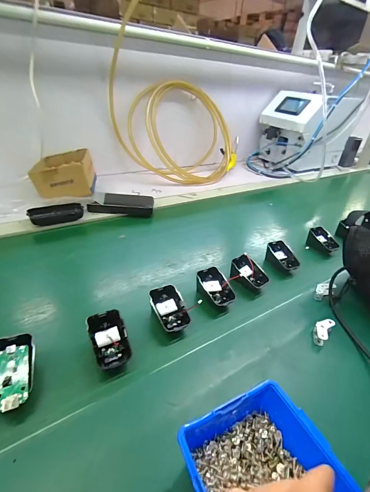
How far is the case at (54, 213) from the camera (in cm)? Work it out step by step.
Edges: (29, 218), (83, 210)
Actual size ≈ 12.3 cm
Apparent size = √((83 - 29)² + (218 - 210)²) = 55 px
Focal length ≈ 270 px
Depth = focal length · actual size / apparent size = 270 · 12.3 / 55 = 60.4 cm
